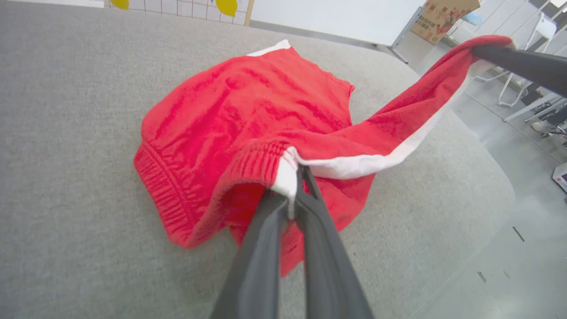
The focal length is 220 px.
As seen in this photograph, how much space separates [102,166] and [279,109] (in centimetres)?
17.4

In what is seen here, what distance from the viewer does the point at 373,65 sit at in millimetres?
480

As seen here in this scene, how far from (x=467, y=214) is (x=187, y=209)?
383mm

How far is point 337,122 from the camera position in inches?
10.99

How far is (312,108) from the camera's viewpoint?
28.1 cm

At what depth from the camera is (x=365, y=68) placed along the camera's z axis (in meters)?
0.447

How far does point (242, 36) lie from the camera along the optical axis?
1.142ft

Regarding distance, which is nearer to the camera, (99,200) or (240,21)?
(99,200)

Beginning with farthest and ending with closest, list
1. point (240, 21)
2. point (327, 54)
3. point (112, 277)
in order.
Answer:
1. point (240, 21)
2. point (327, 54)
3. point (112, 277)

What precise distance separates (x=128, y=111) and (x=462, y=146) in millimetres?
536

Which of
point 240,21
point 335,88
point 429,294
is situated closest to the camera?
point 429,294

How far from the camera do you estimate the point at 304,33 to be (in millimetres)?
1157

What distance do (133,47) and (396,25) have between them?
156.9 centimetres

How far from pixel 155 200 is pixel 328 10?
1.249 metres

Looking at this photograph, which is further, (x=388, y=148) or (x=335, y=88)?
(x=335, y=88)

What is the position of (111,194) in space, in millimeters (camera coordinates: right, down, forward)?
(-126, 32, 155)

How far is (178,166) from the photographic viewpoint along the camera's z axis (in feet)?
0.586

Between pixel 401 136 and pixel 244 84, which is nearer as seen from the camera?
pixel 401 136

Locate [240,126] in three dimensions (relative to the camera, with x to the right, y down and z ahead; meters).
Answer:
(-0.043, -0.025, 0.218)

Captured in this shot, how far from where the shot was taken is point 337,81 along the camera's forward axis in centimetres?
34.4

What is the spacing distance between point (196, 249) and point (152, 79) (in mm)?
179

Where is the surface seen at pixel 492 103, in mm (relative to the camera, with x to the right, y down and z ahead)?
(2104, -483, 2084)

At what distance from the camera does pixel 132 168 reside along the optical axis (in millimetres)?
170
